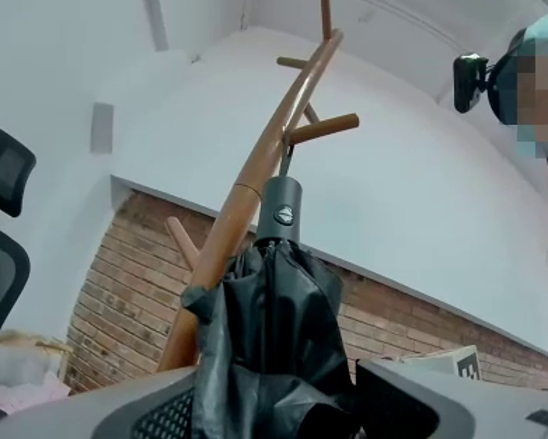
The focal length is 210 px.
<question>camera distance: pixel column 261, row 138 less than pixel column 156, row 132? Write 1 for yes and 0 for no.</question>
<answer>1</answer>
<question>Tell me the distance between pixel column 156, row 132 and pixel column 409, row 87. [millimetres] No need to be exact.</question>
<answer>1798</answer>
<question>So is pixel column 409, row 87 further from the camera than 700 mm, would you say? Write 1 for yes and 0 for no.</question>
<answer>1</answer>
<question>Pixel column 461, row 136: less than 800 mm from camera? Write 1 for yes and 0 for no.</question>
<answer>0</answer>
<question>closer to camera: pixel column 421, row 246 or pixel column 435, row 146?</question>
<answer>pixel column 421, row 246</answer>
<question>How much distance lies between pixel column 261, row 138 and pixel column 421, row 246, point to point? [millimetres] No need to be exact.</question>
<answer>925</answer>
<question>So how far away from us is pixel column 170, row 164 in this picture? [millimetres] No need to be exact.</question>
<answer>890</answer>
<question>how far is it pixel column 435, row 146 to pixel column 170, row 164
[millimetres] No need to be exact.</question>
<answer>1503</answer>
